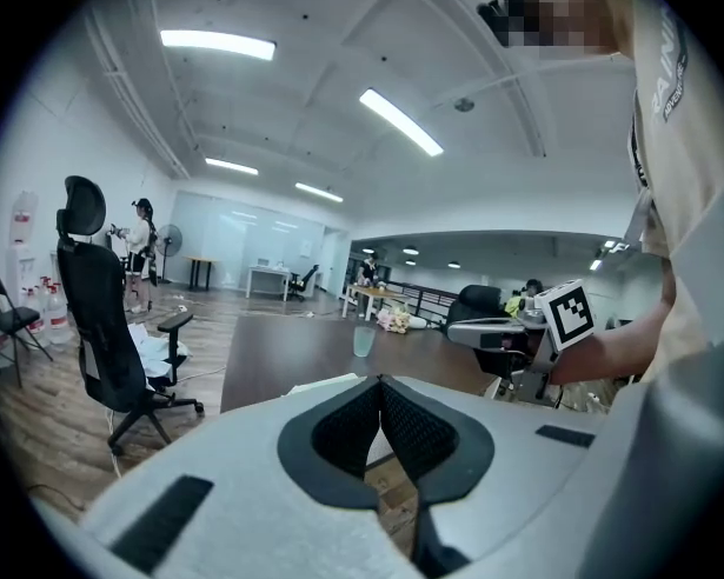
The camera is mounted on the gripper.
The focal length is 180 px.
Please report how much more distance separates the camera from the surface at (268, 254) than from the surface at (238, 308).
1: 9.2 feet
2: 15.6 feet
3: 5.4 feet
4: 26.5 feet
3
Please report how much more distance separates the camera from the surface at (293, 283) than from the surface at (436, 210).
1: 4.7 feet
2: 8.9 feet
1
Please report how much more distance separates the camera from the surface at (436, 135) than from the surface at (292, 327).
1: 10.5 feet
2: 2.3 feet
3: 4.9 feet
4: 22.5 feet
3
I'm wondering how far the surface at (268, 254) is from the surface at (436, 135).
1: 32.4 feet
2: 15.7 feet
3: 67.2 feet
4: 139.2 feet
2
For this image, is the surface at (451, 225) less than 20 feet away from the camera?
1: No
2: Yes
2
How far is the surface at (293, 283) located from the surface at (451, 225)?
1: 4.9 feet
2: 8.0 feet
3: 12.9 feet
4: 20.9 feet
3
